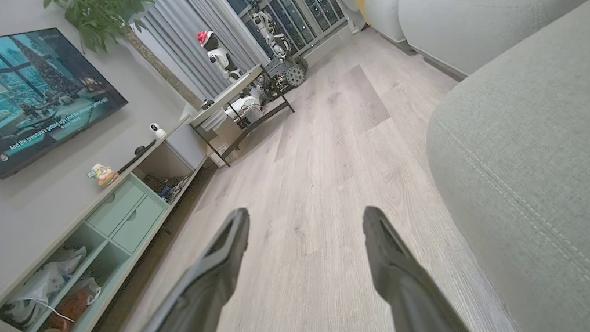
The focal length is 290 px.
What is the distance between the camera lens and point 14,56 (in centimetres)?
184.4

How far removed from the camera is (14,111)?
1.686 metres

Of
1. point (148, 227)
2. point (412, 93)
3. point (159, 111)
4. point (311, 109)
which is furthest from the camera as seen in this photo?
point (159, 111)

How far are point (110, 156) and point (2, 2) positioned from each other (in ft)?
4.419

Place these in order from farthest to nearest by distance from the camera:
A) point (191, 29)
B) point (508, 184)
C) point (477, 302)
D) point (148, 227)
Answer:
point (191, 29), point (148, 227), point (477, 302), point (508, 184)

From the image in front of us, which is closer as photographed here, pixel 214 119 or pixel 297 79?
pixel 214 119

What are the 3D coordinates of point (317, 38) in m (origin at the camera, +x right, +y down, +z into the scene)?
(0.278, -1.585, 3.619)

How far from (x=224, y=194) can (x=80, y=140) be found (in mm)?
1063

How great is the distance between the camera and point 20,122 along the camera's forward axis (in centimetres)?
168.7

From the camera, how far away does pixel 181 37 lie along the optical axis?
340.7 centimetres

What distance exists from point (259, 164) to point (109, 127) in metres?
1.241

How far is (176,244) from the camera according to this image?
1846mm

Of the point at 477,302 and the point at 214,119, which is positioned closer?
the point at 477,302

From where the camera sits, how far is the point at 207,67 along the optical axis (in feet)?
11.516

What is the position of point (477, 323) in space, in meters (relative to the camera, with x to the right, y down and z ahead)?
(0.322, 0.278, 0.493)

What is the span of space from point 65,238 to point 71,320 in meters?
0.382

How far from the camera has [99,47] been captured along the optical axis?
2544 millimetres

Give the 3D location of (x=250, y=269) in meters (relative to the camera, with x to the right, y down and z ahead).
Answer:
(-0.166, 0.390, 1.086)

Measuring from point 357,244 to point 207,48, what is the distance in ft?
10.029

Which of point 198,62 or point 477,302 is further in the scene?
point 198,62

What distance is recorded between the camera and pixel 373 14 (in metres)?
2.047

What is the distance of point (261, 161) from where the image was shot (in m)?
1.995

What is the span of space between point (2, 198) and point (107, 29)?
1.701 m
